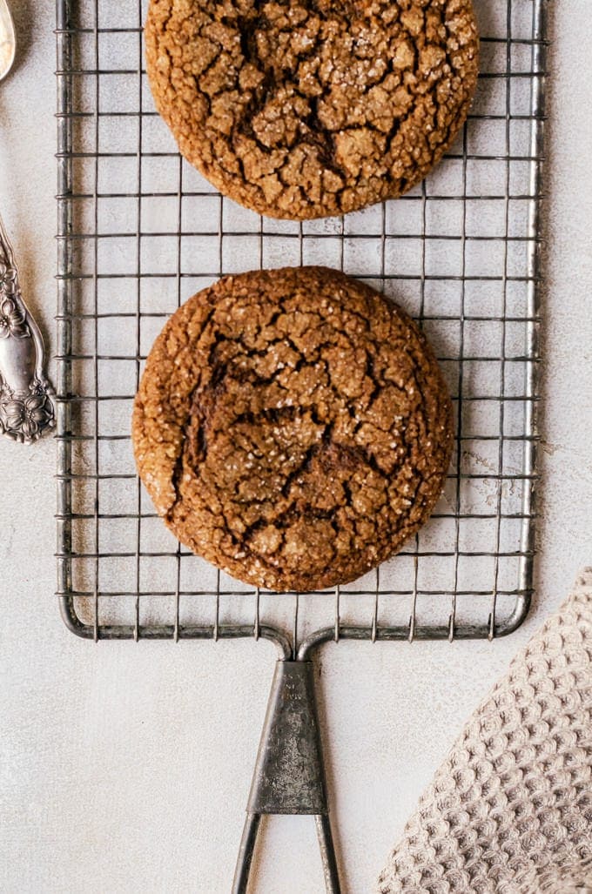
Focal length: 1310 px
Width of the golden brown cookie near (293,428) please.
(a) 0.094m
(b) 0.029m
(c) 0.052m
a
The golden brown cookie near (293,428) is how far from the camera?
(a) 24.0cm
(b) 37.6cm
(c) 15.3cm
b
